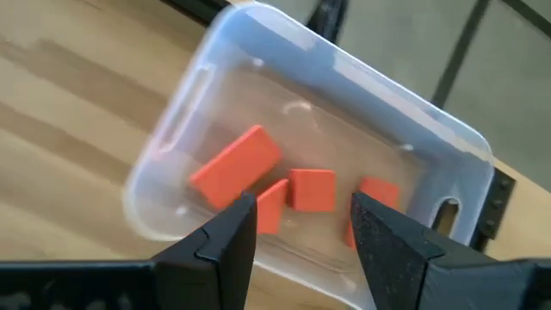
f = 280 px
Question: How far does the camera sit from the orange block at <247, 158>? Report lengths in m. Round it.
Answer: 0.20 m

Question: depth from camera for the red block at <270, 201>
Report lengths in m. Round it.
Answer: 0.20 m

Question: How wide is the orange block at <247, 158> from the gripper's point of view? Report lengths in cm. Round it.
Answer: 3 cm

